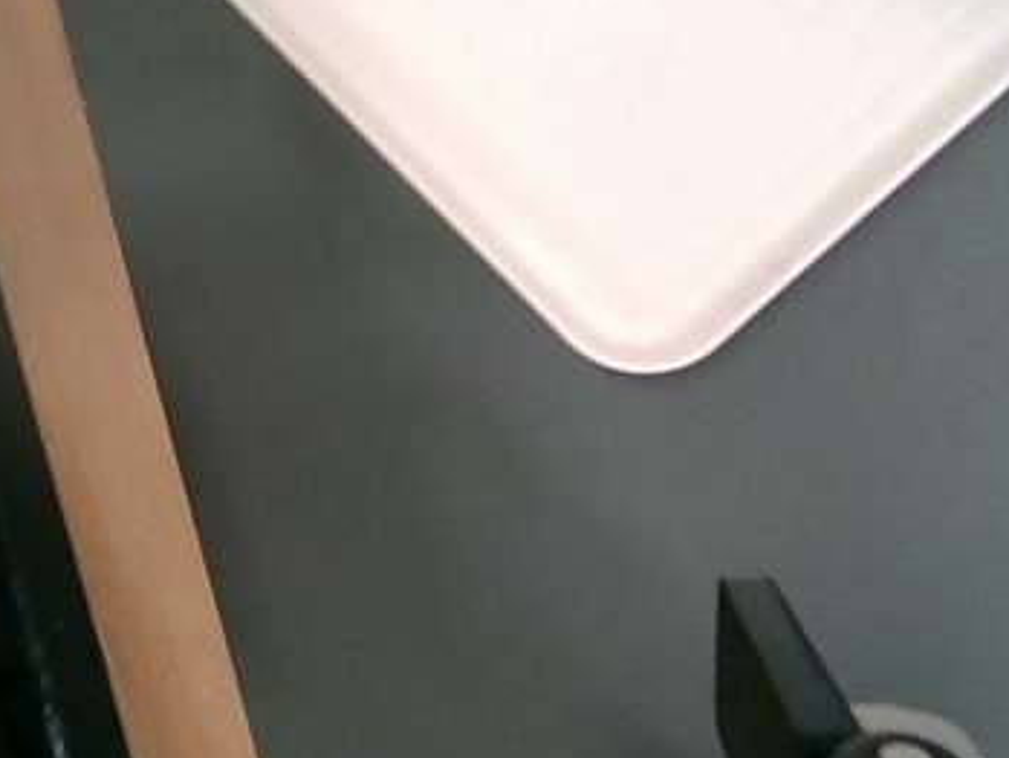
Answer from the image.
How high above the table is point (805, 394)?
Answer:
0.000 metres.
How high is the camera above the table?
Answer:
0.376 metres.
